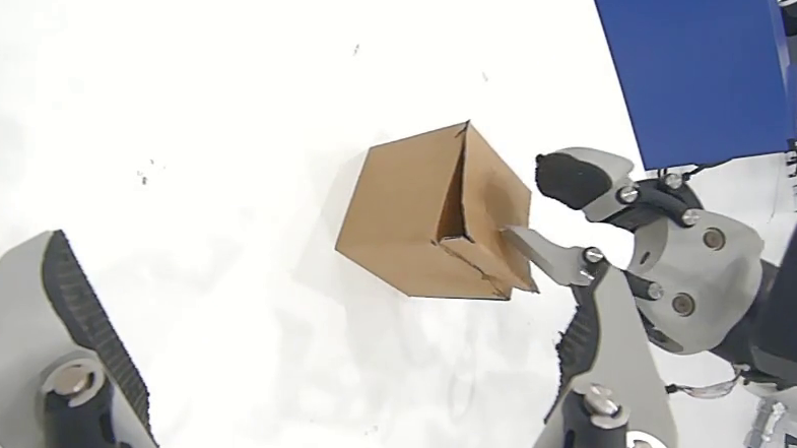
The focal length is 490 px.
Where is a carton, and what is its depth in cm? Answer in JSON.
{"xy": [421, 204], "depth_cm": 27.9}
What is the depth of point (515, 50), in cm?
47.5
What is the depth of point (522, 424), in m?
0.47
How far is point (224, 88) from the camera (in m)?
0.27
